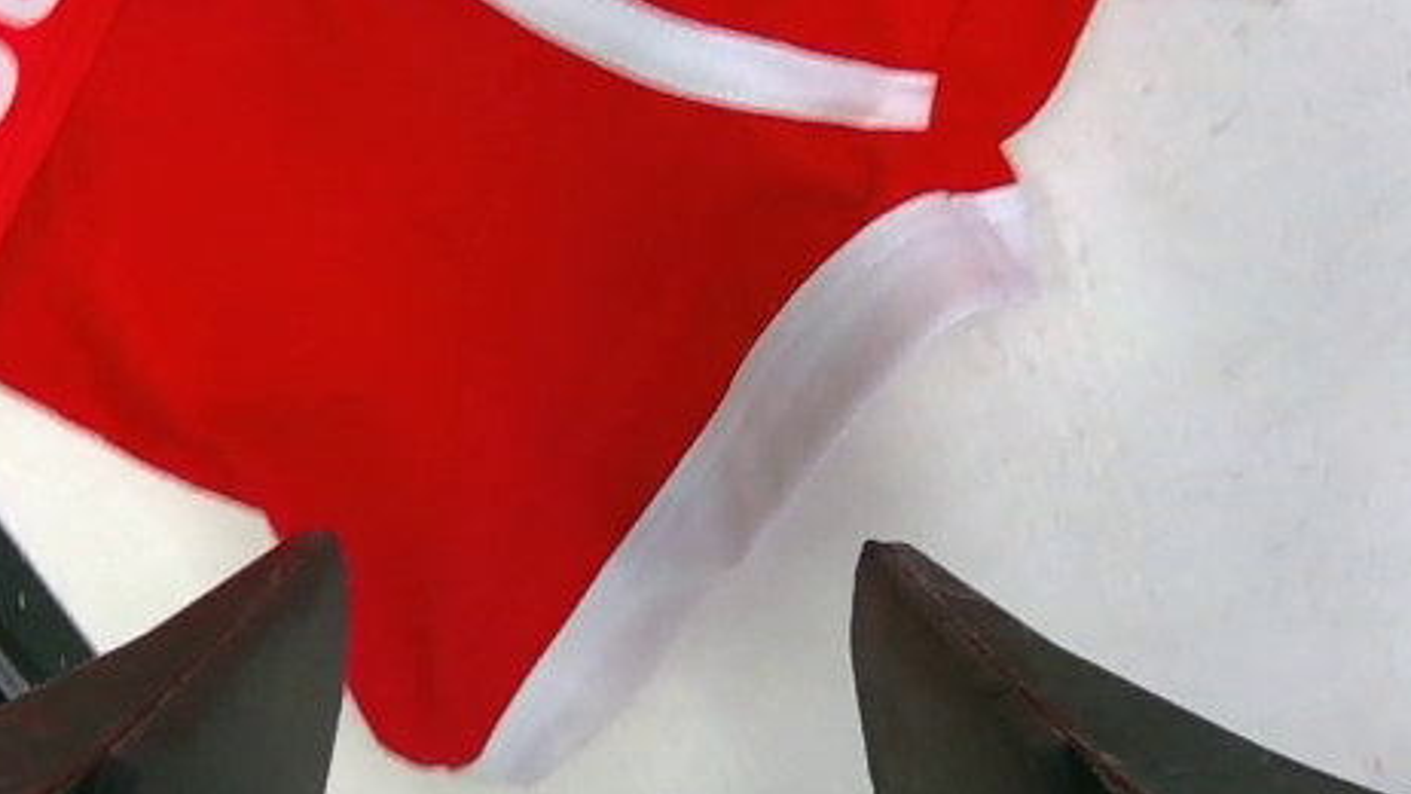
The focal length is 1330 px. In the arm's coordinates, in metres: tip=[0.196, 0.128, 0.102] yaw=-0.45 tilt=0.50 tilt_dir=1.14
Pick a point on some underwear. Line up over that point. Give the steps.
Underwear: at (447, 56)
Spot straight below the gripper: (607, 343)
Gap right in the picture ~ -0.026 m
Gap up in the picture ~ 0.046 m
Picture right, in the arm's axes = (cos(yaw), sin(yaw)) = (cos(-0.45), sin(-0.45)) = (0.900, -0.435)
Picture up, in the arm's axes = (-sin(yaw), cos(yaw)) = (0.435, 0.900)
Move = gap right * picture right + gap up * picture up = -0.026 * (0.900, -0.435) + 0.046 * (0.435, 0.900) = (-0.003, 0.053) m
Target = tip + move = (0.196, 0.128) + (-0.003, 0.053) = (0.193, 0.181) m
Length of the move = sqrt((-0.003)**2 + 0.053**2) = 0.053 m
Lined up already (within 0.02 m)? 0.053 >= 0.02, so no
